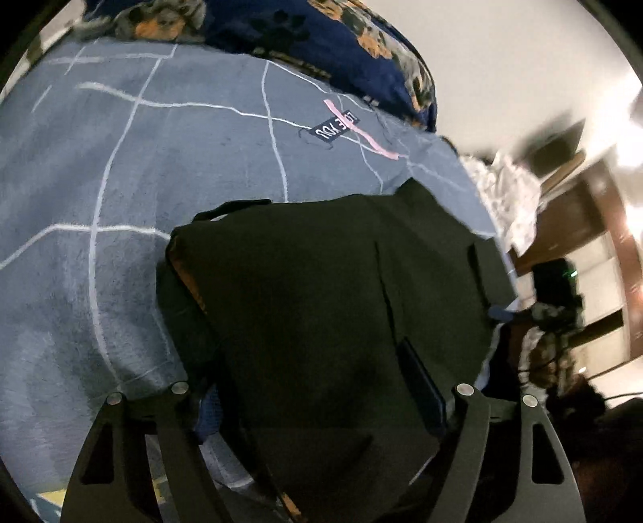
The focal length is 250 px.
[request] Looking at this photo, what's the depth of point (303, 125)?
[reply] around 8.5 inches
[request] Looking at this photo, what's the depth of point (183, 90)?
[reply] around 5.5 inches
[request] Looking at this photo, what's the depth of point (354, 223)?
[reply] around 5.8 inches
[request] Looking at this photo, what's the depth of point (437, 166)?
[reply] around 17.8 inches
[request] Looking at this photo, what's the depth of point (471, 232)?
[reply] around 14.2 inches
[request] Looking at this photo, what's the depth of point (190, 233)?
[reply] around 3.3 inches
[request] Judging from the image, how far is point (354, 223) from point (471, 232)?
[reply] around 12.5 inches
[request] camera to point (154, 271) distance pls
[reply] around 3.6 inches
